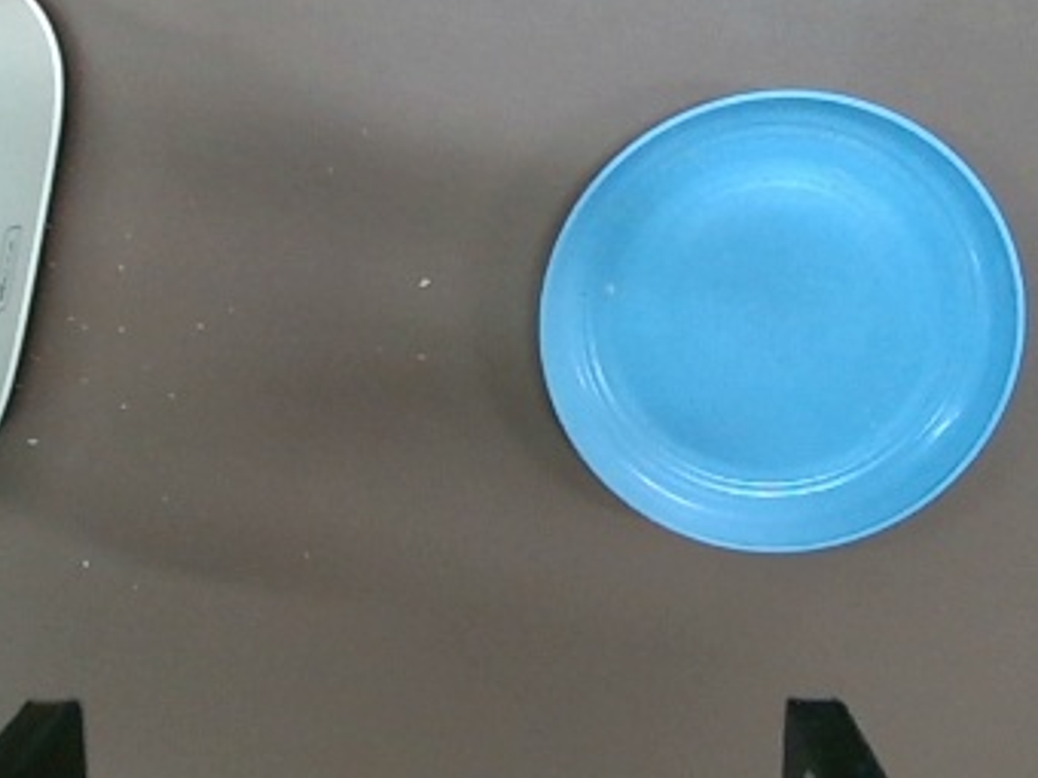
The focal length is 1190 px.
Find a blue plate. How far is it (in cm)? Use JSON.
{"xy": [786, 309], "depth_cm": 50.6}
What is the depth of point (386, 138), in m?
0.51
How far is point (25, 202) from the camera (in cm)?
48.1
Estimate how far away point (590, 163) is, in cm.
50.3
